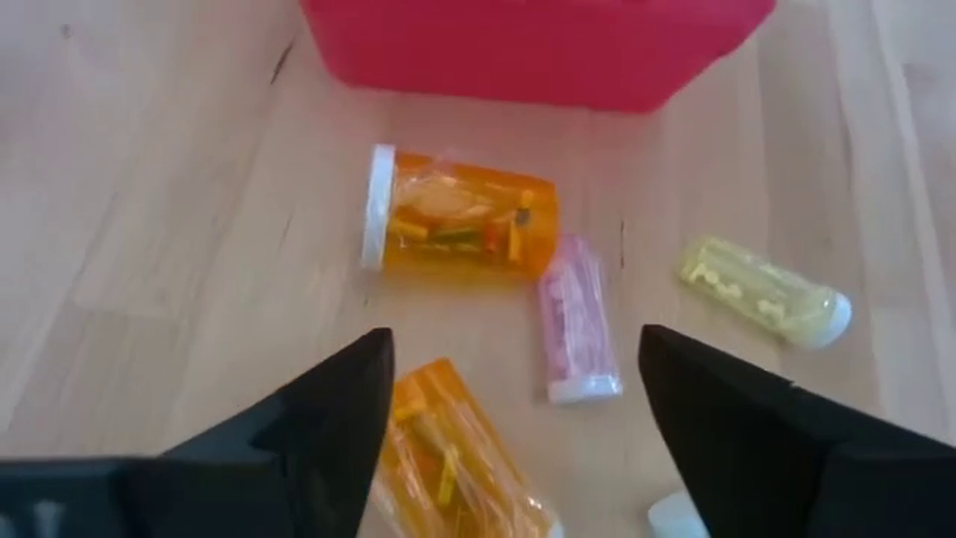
How far should the jaws open to grab the bottle at (798, 308)?
1 inch.
Is it the white cap at (592, 387) or the bottle at (798, 308) that's closer to the camera?
(a) the white cap
(b) the bottle
a
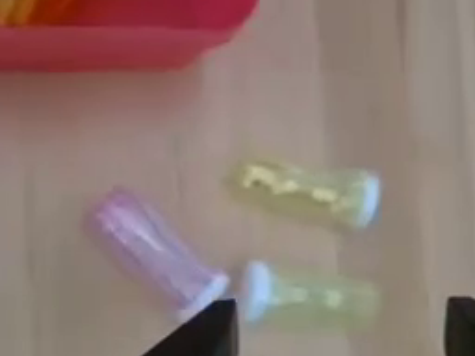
How far should the jaws open to grab the yellow vial at (320, 197)?
1 inch.
